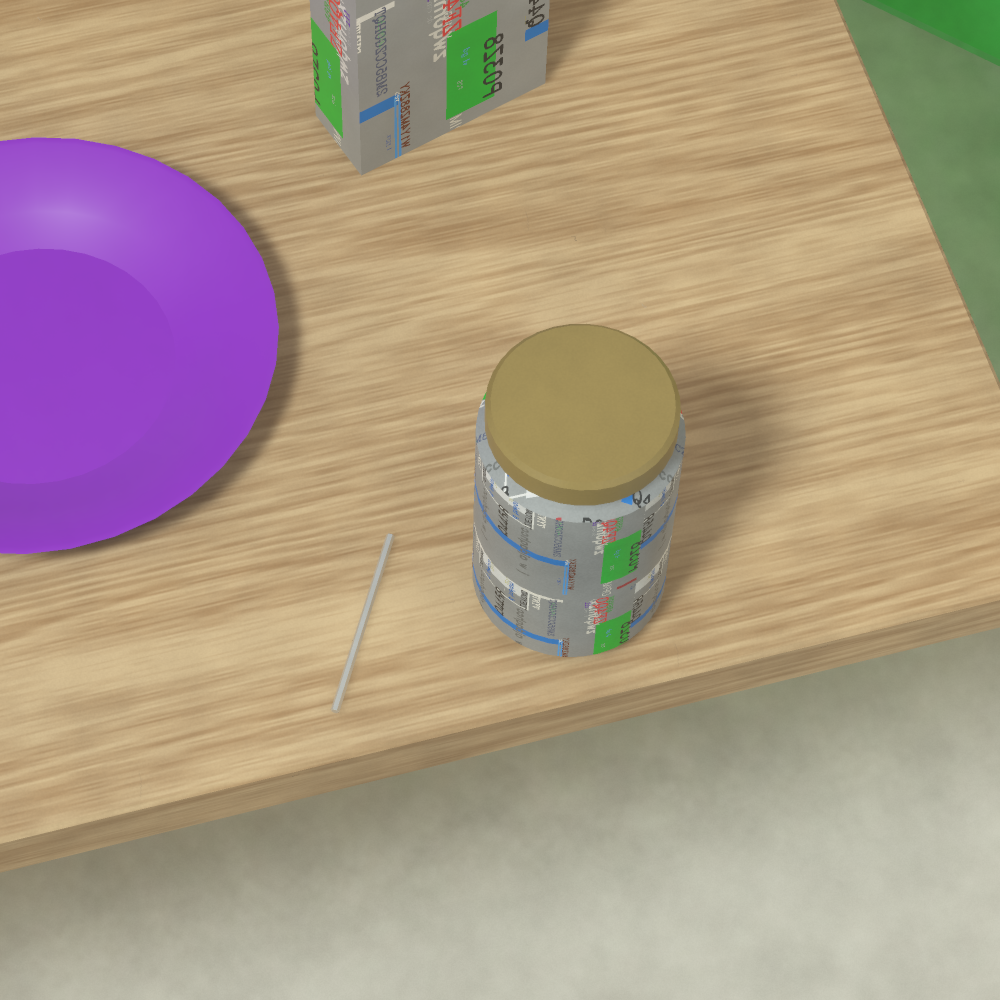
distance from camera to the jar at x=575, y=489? Roughly 3.5 ft.
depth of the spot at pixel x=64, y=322 Estimated at 4.1 ft.
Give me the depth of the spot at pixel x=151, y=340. It's about 4.1 ft away.
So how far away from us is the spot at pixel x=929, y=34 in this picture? Roughly 7.2 ft.
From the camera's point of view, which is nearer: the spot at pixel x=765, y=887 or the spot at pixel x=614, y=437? The spot at pixel x=614, y=437 sits closer.
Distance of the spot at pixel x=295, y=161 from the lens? The spot at pixel x=295, y=161 sits about 4.2 ft away.
